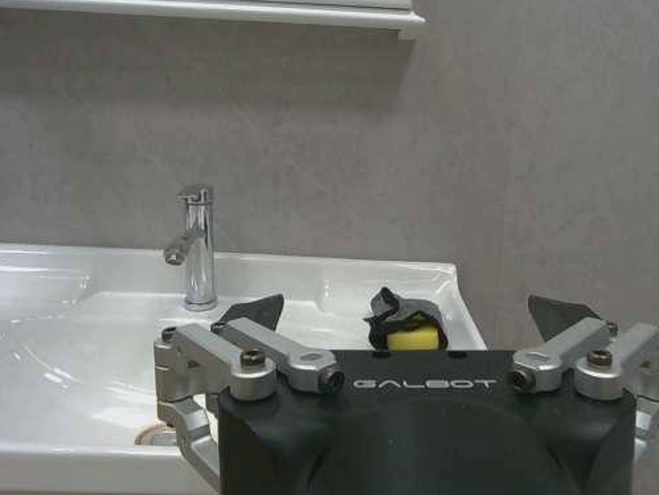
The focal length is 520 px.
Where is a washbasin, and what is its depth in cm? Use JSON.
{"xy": [62, 320], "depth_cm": 74.5}
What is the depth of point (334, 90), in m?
0.839
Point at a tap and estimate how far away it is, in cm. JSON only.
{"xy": [204, 295], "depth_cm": 79.6}
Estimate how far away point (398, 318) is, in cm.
66.6
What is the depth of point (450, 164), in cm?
86.2
